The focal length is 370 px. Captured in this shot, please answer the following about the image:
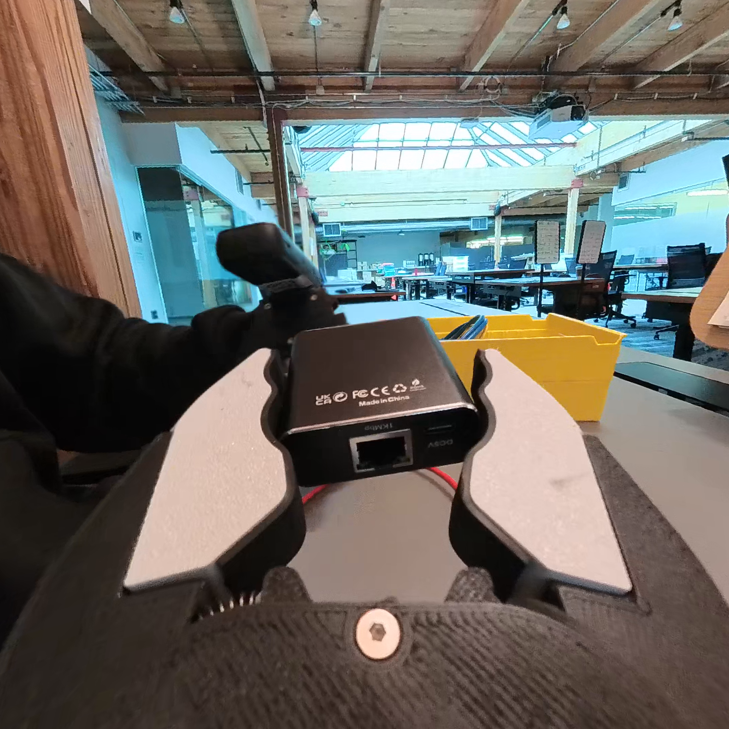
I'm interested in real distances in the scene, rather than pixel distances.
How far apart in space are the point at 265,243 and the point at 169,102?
19.365 ft

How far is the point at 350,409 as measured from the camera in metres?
0.096

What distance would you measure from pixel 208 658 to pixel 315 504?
0.259 metres

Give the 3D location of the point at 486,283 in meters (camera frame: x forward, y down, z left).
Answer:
(3.960, -0.842, -1.319)

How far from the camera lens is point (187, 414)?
0.096 metres

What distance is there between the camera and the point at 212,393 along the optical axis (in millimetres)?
104

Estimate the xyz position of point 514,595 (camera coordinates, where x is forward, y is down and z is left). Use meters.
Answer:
(0.065, 0.042, -0.028)

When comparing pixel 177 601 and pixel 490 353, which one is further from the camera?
pixel 490 353

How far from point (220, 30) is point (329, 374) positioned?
5.456 m

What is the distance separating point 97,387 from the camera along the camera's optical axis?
0.362 meters

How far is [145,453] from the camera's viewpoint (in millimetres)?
84

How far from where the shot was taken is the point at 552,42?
4.471m

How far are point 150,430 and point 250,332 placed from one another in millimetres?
177

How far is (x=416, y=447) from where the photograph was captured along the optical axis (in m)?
0.096

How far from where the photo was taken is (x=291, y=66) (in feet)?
15.600

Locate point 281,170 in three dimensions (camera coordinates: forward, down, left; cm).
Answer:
(504.7, -253.0, 108.1)

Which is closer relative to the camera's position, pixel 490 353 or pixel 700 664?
pixel 700 664

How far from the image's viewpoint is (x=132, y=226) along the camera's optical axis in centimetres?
472.2

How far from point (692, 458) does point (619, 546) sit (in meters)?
0.372

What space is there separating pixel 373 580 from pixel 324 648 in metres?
0.193
